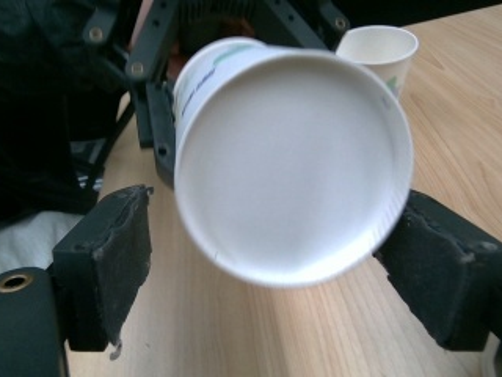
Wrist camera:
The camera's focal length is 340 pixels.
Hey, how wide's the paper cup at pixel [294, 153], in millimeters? 56 mm.
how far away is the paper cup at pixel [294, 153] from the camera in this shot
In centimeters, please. 8.1 cm.
